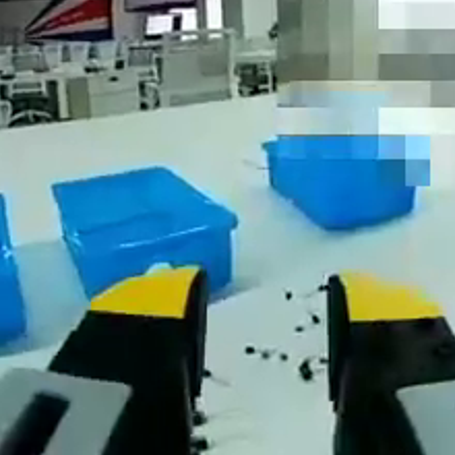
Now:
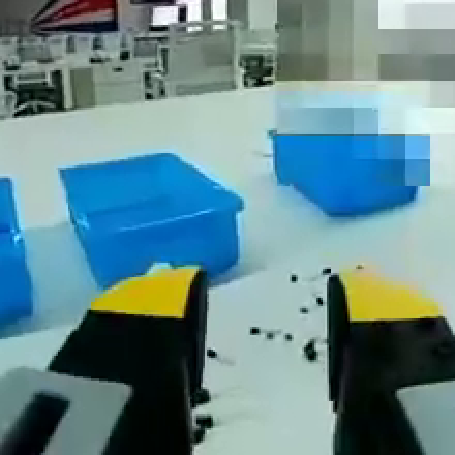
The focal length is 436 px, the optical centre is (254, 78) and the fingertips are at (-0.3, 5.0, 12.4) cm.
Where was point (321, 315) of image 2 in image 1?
[318, 328]
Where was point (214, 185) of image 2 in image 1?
[206, 200]
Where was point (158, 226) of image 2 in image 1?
[151, 243]
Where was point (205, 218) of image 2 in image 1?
[199, 235]
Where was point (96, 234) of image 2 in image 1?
[88, 252]
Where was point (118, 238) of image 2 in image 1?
[112, 256]
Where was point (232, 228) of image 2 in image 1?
[226, 245]
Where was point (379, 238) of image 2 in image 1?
[377, 250]
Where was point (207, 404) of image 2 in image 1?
[203, 425]
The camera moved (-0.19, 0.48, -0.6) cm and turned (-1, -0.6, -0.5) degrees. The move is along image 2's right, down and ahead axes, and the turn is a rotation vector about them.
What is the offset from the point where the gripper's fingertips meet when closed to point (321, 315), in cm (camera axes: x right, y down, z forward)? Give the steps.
In image 1: (318, 328)
Lens distortion: too large to triangulate
Estimated depth ≈ 24.9 cm
Right of the camera ≈ 4.3 cm
Down from the camera ≈ 15.3 cm
From the fingertips = (right, down, depth) − fingertips = (4.3, 15.3, 24.9) − (-0.3, 5.0, 12.4) = (4.6, 10.3, 12.5) cm
If I closed now, would that point be between the fingertips? no
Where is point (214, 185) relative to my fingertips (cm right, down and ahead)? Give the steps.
In image 1: (206, 200)
Lens distortion: small
With the camera's turn undone = (206, 200) rotated by (1, 0.6, 0.5) degrees = (210, 191)
Shift in y = 191 − 185 = 6 px, too small to triangulate
Estimated depth ≈ 36.1 cm
Right of the camera ≈ -3.4 cm
Down from the camera ≈ 9.1 cm
From the fingertips = (right, down, depth) − fingertips = (-3.4, 9.1, 36.1) − (-0.3, 5.0, 12.4) = (-3.1, 4.1, 23.7) cm
If I closed now, would that point be between the fingertips? no
